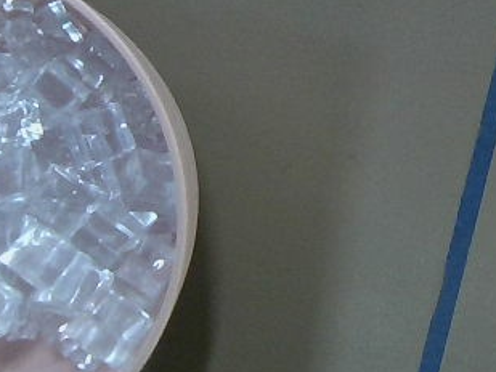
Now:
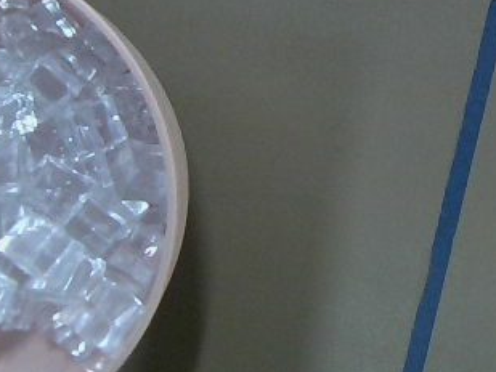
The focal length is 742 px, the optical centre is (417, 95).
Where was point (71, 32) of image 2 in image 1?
[77, 37]
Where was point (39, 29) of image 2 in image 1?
[45, 34]
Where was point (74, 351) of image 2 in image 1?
[80, 364]
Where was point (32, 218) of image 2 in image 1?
[38, 230]
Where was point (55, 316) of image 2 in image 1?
[61, 328]
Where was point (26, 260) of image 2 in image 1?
[32, 273]
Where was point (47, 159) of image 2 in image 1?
[52, 168]
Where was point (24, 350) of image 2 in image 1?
[30, 361]
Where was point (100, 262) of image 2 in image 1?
[107, 273]
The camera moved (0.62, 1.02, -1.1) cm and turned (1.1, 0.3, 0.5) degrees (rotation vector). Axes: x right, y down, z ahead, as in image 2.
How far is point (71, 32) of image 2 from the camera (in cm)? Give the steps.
Match in image 1: (77, 37)
Lens distortion: small
With the camera's turn undone = (77, 37) rotated by (-1.1, -0.3, -0.5) degrees = (72, 54)
Disparity in y = 54 - 32 = 22 px
Pixels from centre = 54 - 95 = -41 px
Depth = (focal length * move down - pixels from centre * move ahead) / disparity = (742 * 1.02 - (-41) * (-1.1)) / 22 = (756.84 - 45.1) / 22 = 711.74 / 22 = 32.4 cm
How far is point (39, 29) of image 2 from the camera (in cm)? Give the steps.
Match in image 1: (45, 34)
Lens distortion: small
With the camera's turn undone = (45, 34) rotated by (-1.1, -0.3, -0.5) degrees = (40, 51)
Disparity in y = 51 - 29 = 22 px
Pixels from centre = 51 - 95 = -44 px
Depth = (focal length * move down - pixels from centre * move ahead) / disparity = (742 * 1.02 - (-44) * (-1.1)) / 22 = (756.84 - 48.4) / 22 = 708.44 / 22 = 32.2 cm
